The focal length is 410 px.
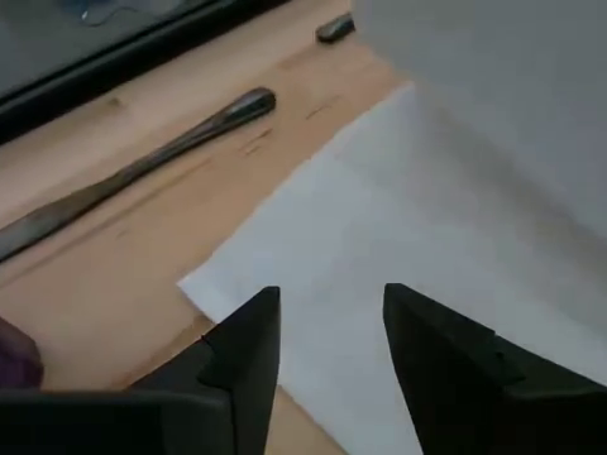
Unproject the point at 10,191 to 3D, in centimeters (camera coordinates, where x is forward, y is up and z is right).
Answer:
(24.3, 2.2, -17.7)

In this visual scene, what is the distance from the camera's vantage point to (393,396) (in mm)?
183

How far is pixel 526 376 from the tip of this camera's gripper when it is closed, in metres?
0.056

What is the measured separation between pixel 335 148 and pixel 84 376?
7.23 inches

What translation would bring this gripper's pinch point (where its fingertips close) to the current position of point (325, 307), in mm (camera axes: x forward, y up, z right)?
(95, -20, 3)

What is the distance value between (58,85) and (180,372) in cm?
27.5

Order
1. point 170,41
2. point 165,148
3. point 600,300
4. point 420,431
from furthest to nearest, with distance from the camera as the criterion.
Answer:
point 170,41 > point 165,148 > point 600,300 > point 420,431

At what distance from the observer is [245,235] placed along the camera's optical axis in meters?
0.225

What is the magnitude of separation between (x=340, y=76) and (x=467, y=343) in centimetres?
25.2

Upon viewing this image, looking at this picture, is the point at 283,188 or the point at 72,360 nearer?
the point at 72,360

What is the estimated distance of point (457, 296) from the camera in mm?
206

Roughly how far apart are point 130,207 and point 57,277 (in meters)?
0.053

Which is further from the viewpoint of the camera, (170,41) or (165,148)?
(170,41)

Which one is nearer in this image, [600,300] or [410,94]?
[600,300]

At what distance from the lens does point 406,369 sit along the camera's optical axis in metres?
0.088

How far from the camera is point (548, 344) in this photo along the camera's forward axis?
0.194 metres

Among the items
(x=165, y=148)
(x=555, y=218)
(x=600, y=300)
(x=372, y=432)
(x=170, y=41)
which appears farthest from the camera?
(x=170, y=41)

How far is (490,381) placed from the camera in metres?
0.059

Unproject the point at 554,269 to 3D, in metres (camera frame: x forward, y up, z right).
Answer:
(0.213, -0.022, 0.130)

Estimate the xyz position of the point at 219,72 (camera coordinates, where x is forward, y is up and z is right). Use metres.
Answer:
(0.293, 0.111, -0.060)

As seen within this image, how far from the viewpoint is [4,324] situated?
18.5cm

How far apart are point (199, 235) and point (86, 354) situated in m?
0.080

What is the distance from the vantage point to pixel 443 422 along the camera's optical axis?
7.3 centimetres

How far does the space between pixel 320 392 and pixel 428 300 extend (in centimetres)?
11.0

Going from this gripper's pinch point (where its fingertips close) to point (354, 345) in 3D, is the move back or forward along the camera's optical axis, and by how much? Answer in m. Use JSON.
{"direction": "forward", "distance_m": 0.085}

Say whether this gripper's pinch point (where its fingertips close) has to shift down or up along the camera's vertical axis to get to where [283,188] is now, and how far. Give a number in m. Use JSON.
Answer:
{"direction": "up", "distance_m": 0.043}

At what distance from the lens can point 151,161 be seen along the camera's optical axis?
0.823 feet
